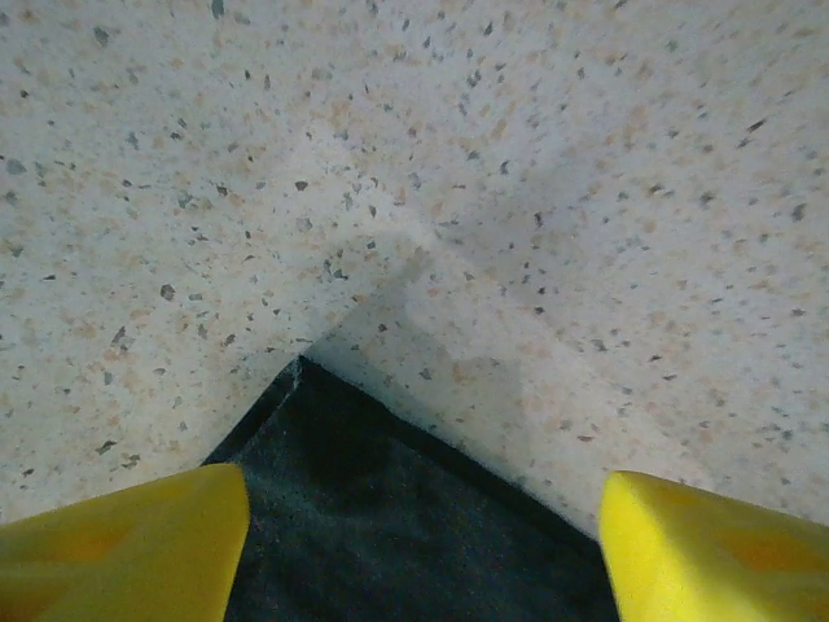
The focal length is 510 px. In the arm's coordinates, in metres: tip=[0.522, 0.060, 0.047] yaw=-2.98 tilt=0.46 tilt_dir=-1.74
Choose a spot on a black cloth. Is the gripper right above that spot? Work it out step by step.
Black cloth: at (378, 524)
Where the gripper would land: (403, 447)
Offset right in the picture ≈ -0.005 m
Offset up in the picture ≈ -0.018 m
Picture right, in the arm's axes = (cos(yaw), sin(yaw)) = (cos(-2.98), sin(-2.98)) = (-0.987, -0.161)
Picture up, in the arm's axes = (-sin(yaw), cos(yaw)) = (0.161, -0.987)
Move = offset right × picture right + offset up × picture up = -0.005 × (-0.987, -0.161) + (-0.018) × (0.161, -0.987) = (0.002, 0.019) m
Target = tip + move = (0.522, 0.060) + (0.002, 0.019) = (0.524, 0.079) m
Distance to move = √(0.002² + 0.019²) = 0.019 m
Lined up (within 0.02 m)? 0.019 < 0.02, so yes
